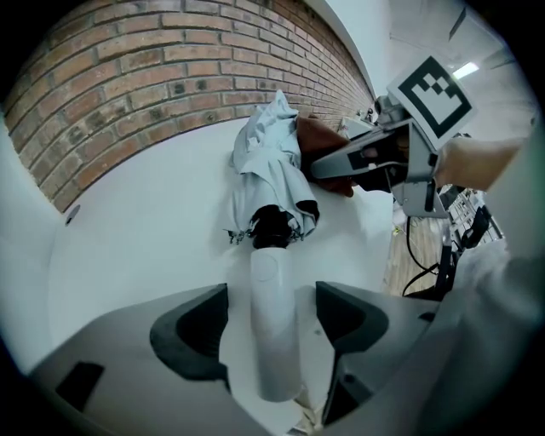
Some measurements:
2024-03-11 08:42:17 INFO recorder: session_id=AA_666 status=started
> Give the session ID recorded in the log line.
The session ID is AA_666.
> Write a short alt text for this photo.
Two grippers handling a folded pale-blue umbrella on a white table.
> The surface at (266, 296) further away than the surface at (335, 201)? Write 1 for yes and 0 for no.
0
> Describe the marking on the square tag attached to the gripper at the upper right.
It is a blocky black-and-white pattern, like a fiducial marker.
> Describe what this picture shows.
A fisheye view shows a gripper around the white handle of what looks like a folded pale-blue umbrella on a white surface, while a hand with a second gripper works at its fabric beside a brick wall.
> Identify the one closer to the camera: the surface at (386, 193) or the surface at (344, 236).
The surface at (344, 236).
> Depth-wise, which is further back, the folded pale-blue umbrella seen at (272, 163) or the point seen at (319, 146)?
The point seen at (319, 146).
